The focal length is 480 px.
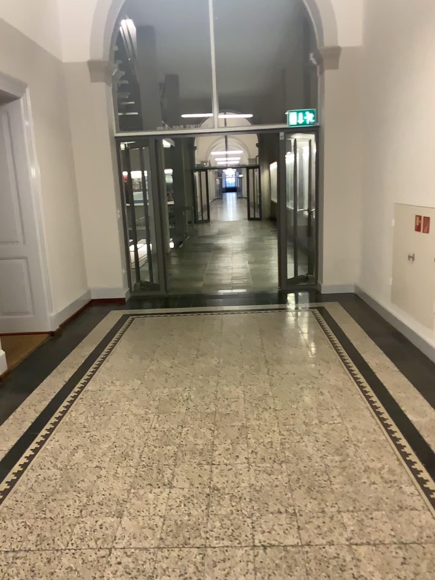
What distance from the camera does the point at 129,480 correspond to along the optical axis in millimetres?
2465

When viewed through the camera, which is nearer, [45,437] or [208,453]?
[208,453]

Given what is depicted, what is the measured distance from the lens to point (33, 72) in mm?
4941

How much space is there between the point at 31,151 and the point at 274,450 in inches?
148

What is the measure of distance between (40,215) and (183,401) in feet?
8.68

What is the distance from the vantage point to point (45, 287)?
489 cm

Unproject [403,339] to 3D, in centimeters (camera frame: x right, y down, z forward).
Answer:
(173, 52, 444)

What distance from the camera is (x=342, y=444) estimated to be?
271cm

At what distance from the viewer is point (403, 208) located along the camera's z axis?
4.50 metres

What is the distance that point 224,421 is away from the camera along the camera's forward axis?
3.03 meters

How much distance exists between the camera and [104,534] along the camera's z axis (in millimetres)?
2090

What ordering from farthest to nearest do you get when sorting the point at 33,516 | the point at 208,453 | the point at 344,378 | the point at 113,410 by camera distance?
1. the point at 344,378
2. the point at 113,410
3. the point at 208,453
4. the point at 33,516

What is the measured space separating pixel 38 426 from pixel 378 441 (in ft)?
6.80

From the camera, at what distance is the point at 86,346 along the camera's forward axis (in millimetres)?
4539

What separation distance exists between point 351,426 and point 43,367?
2.59m

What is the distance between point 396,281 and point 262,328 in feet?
4.62

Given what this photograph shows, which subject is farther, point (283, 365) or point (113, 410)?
point (283, 365)

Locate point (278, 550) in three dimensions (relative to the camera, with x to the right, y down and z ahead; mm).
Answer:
(254, 1093, 1964)

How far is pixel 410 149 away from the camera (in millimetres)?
4277

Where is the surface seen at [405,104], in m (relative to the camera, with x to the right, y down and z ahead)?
(1.68, -1.60, 4.27)

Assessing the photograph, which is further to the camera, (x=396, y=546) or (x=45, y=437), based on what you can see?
(x=45, y=437)

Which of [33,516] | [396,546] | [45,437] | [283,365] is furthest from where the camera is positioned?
[283,365]

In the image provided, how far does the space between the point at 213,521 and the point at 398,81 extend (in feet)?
13.2
